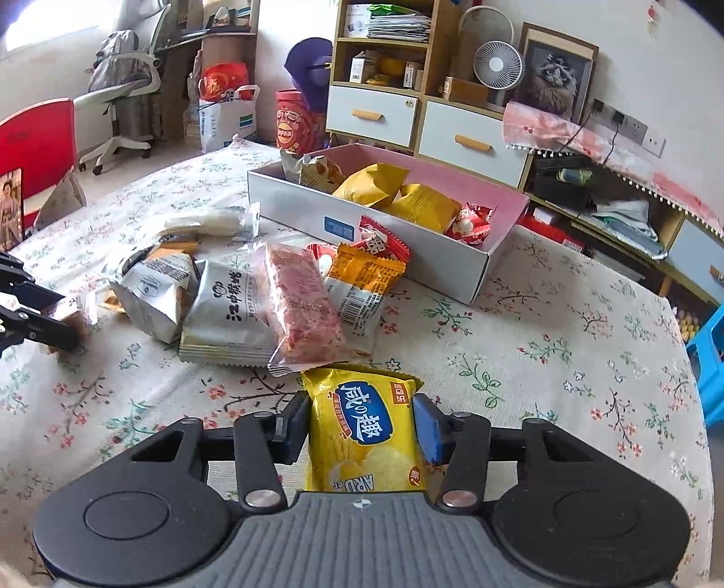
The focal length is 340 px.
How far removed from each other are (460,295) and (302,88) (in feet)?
4.341

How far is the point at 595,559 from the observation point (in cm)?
3.2

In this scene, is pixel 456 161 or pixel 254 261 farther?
pixel 456 161

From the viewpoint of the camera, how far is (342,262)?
0.232 metres

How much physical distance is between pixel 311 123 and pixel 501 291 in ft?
4.481

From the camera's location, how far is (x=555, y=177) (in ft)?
2.751

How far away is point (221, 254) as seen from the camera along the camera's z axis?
27.6cm

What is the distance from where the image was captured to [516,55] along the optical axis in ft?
2.483

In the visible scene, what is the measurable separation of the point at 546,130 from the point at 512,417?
3.246 feet

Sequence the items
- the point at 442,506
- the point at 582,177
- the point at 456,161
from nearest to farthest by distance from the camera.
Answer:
1. the point at 442,506
2. the point at 582,177
3. the point at 456,161

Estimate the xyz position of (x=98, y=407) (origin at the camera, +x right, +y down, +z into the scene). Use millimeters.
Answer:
(-156, 51, 147)

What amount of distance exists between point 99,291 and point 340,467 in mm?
257

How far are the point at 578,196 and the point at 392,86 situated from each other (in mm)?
783

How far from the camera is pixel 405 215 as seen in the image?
0.272 m

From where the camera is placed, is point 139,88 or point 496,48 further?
point 139,88

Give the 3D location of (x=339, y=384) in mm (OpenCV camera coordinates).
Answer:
(-10, 25, 131)

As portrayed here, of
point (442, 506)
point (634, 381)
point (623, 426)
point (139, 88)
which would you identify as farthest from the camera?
point (139, 88)

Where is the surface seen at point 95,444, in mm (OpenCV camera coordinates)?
(-146, 68, 129)

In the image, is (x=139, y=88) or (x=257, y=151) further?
(x=139, y=88)

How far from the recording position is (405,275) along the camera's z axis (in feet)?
0.877

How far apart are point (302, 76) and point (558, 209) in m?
1.099

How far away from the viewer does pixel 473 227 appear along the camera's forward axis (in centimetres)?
29.5

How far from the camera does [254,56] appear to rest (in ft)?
4.641
